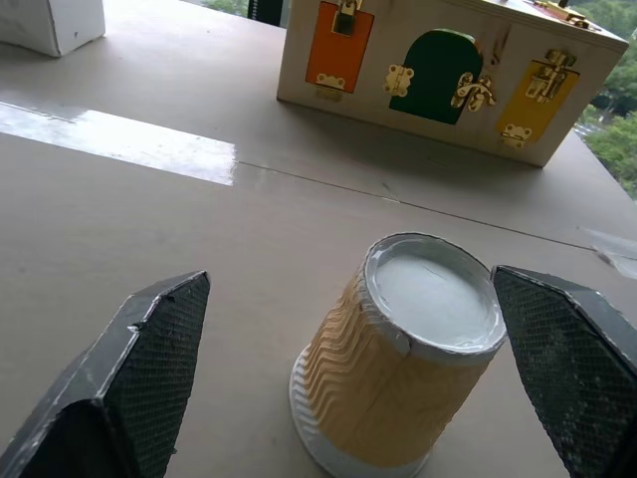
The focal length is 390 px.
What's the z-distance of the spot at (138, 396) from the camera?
approx. 2.5 in
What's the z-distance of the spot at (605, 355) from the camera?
approx. 2.5 in
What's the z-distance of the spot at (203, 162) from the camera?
approx. 11.4 in
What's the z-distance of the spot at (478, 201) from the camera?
approx. 12.8 in
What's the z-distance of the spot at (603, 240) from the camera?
approx. 12.4 in
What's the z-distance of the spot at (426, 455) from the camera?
approx. 6.0 in
